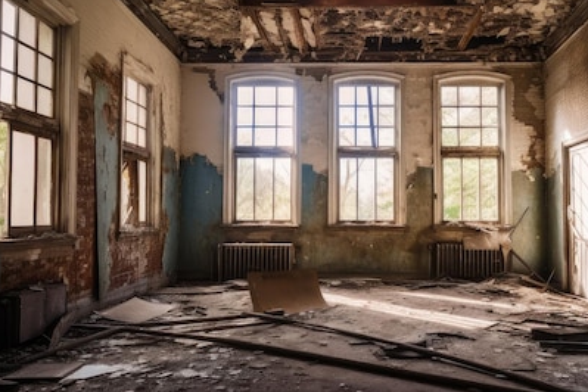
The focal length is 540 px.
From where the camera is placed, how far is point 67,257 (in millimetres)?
5241

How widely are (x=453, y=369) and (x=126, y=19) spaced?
5.37 meters

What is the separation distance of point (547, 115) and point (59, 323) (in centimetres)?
702

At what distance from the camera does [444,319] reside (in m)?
5.23

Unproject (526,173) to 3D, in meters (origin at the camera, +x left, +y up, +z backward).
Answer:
(-3.64, 0.35, -8.06)

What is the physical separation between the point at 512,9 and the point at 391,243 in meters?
3.80

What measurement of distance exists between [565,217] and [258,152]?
4.66 meters

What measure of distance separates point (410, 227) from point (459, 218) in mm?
783

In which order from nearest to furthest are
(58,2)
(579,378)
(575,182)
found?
(579,378)
(58,2)
(575,182)

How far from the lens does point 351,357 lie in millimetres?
3896

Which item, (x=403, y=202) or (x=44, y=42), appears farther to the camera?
(x=403, y=202)

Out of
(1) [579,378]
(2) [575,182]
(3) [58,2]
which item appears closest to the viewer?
(1) [579,378]

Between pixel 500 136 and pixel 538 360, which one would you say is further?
pixel 500 136

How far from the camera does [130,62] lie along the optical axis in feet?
21.9

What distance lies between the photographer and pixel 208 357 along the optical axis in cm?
395

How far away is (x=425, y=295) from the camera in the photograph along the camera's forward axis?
22.2ft

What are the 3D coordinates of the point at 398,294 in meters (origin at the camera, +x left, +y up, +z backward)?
(-1.36, -1.27, -6.91)

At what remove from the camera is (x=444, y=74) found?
27.0ft

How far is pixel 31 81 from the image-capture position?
15.8 feet

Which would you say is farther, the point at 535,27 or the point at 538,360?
the point at 535,27

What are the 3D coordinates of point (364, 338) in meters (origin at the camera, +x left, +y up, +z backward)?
(-0.57, -1.14, -4.33)

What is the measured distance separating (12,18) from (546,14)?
6032 millimetres

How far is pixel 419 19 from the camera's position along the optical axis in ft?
23.5
